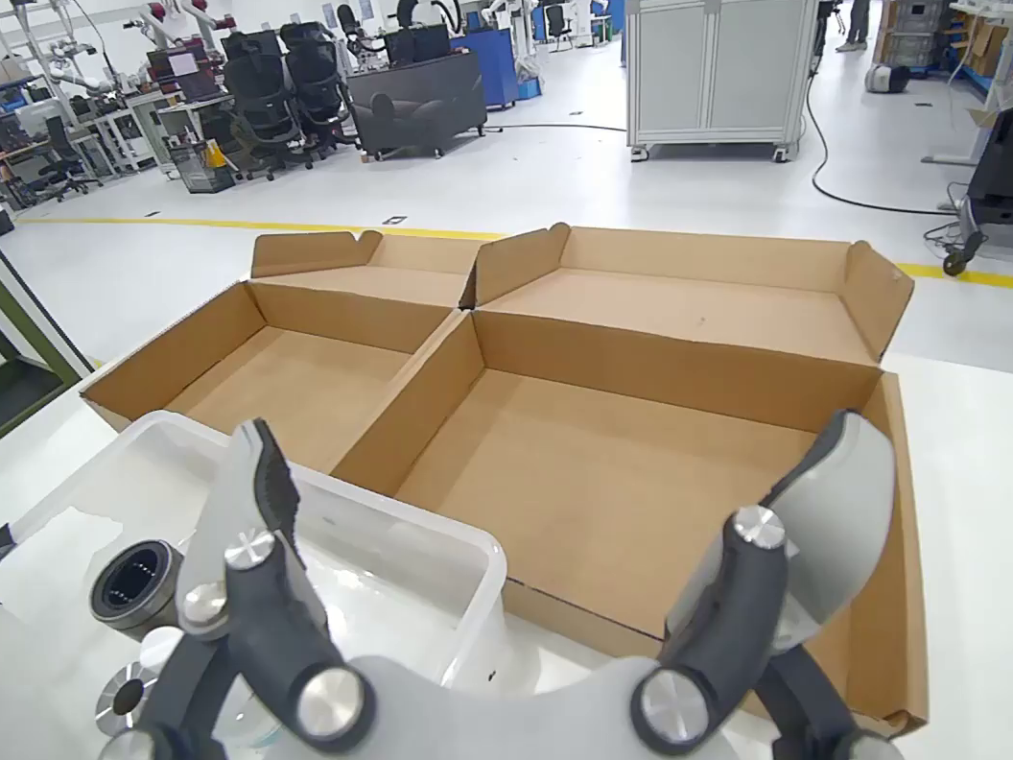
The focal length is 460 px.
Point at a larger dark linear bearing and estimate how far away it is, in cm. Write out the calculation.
Position in the image: (131, 593)
Opposite edges: (131, 636), (139, 542)
Span in pixels = √((139 - 131)² + (636 - 542)²) = 94 px
True span ≈ 5.4 cm
Distance from the camera = focal length × true span / span in pixels = 460 × 5.4 / 94 = 26.4 cm
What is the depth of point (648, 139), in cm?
240.5
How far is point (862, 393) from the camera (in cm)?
30.1
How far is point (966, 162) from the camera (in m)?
1.88
